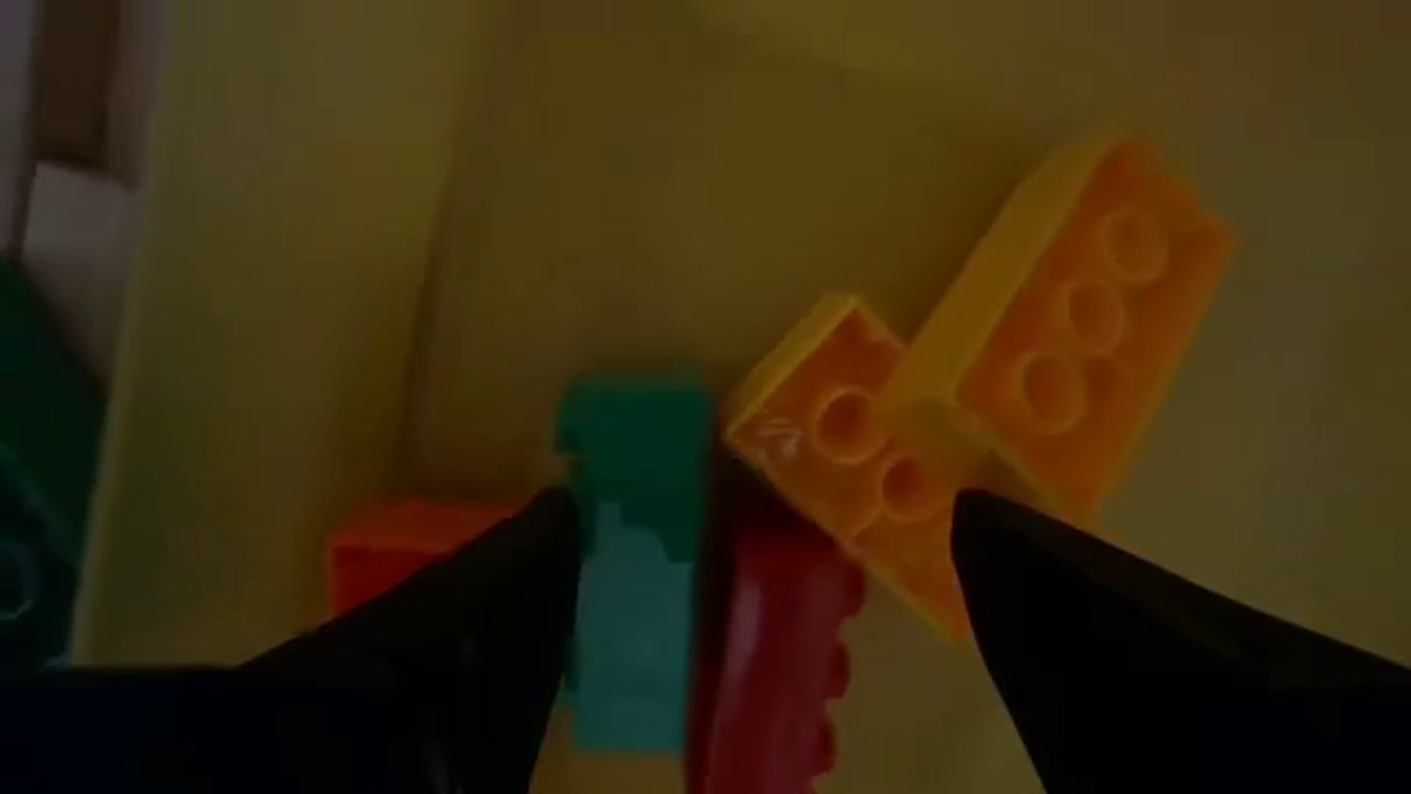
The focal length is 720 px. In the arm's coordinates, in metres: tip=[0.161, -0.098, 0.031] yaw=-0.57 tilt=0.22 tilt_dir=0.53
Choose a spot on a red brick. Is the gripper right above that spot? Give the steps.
Red brick: at (777, 642)
Where the gripper would land: (759, 497)
Gap right in the image ≈ 0.002 m
Gap up in the image ≈ -0.023 m
Image right, in the arm's axes = (cos(yaw), sin(yaw)) = (cos(-0.57), sin(-0.57)) = (0.842, -0.540)
Image up, in the arm's axes = (-sin(yaw), cos(yaw)) = (0.540, 0.842)
Move = gap right · image right + gap up · image up = 0.002 · (0.842, -0.540) + (-0.023) · (0.540, 0.842) = (-0.011, -0.020) m
Goal = tip + move = (0.161, -0.098) + (-0.011, -0.020) = (0.150, -0.118) m
Length of the move = √((-0.011)² + (-0.020)²) = 0.023 m
Lined up (within 0.02 m)? 0.023 ≥ 0.02, so no
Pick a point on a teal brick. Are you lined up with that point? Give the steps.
Teal brick: at (633, 554)
Where the gripper would land: (759, 497)
Gap right in the image ≈ -0.022 m
Gap up in the image ≈ -0.005 m
Image right, in the arm's axes = (cos(yaw), sin(yaw)) = (cos(-0.57), sin(-0.57)) = (0.842, -0.540)
Image up, in the arm's axes = (-sin(yaw), cos(yaw)) = (0.540, 0.842)
Move = gap right · image right + gap up · image up = -0.022 · (0.842, -0.540) + (-0.005) · (0.540, 0.842) = (-0.021, 0.008) m
Goal = tip + move = (0.161, -0.098) + (-0.021, 0.008) = (0.140, -0.090) m
Length of the move = √((-0.021)² + 0.008²) = 0.022 m
Lined up (within 0.02 m)? 0.022 ≥ 0.02, so no
